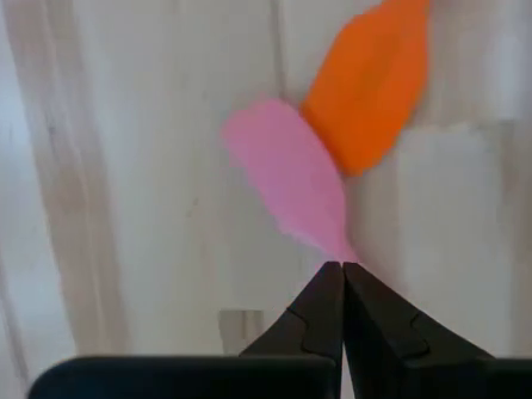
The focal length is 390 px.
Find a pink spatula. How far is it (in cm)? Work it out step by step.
Location: (286, 175)
Endpoints: (266, 207), (333, 160)
Size in the image = sqrt((333 - 266)^2 + (207 - 160)^2) = 82 px
Real size ≈ 3.6 cm
Depth = focal length * real size / size in the image = 390 * 3.6 / 82 = 17.1 cm
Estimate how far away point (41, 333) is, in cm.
21.5
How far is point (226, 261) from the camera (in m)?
0.18
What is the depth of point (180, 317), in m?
0.19
